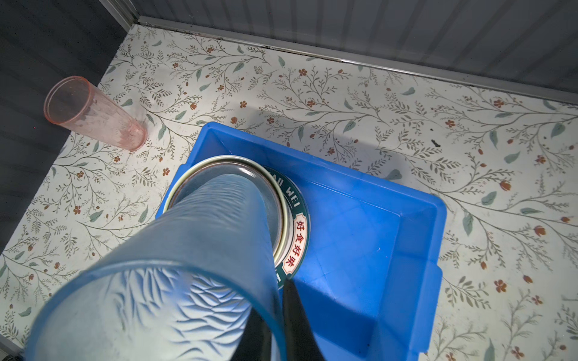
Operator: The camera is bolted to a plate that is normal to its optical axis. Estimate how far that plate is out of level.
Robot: 15°.
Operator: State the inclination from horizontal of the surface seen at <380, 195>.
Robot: 88°.
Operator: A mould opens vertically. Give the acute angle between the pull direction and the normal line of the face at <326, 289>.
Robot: 1°.
